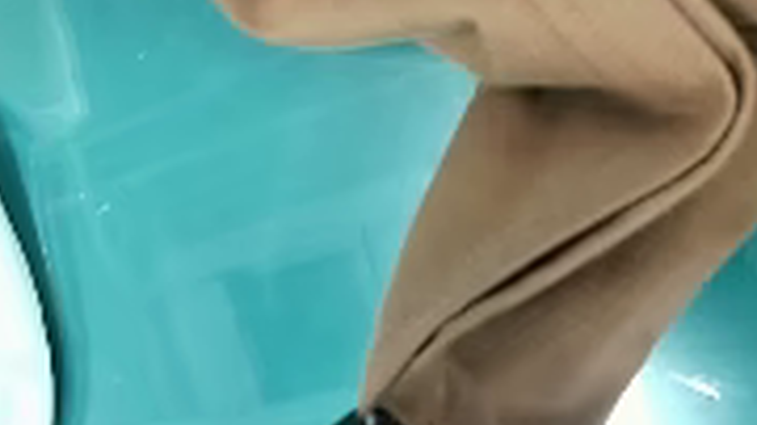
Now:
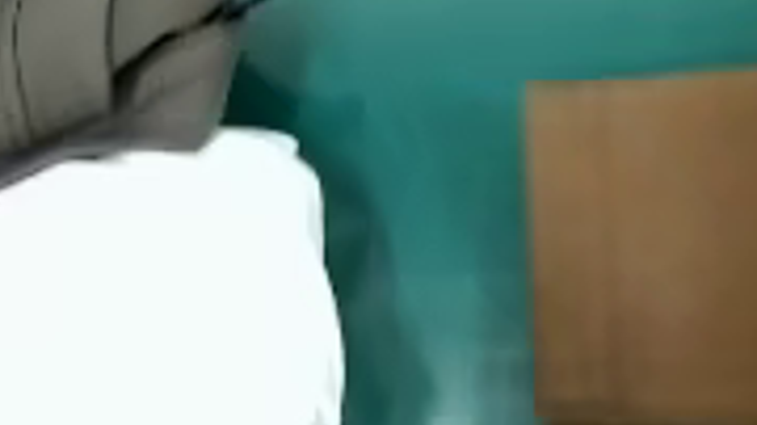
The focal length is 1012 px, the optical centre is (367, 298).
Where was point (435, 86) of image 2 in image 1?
out of view
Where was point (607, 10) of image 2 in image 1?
out of view
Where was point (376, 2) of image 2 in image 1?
out of view
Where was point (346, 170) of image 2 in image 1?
out of view
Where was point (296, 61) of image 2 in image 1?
out of view
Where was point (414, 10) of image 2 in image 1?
out of view
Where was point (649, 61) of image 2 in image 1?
out of view
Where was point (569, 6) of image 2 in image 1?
out of view
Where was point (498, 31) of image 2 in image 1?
out of view
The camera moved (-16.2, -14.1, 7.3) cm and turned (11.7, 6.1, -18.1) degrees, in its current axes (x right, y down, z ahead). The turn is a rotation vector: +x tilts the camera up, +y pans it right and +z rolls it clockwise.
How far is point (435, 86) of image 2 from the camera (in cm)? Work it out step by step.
Same point in image 1: out of view, so can't triangulate
Estimated depth ~ 33.3 cm
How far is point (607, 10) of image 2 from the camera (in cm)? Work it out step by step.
Same point in image 1: out of view, so can't triangulate
Estimated depth ~ 32.3 cm
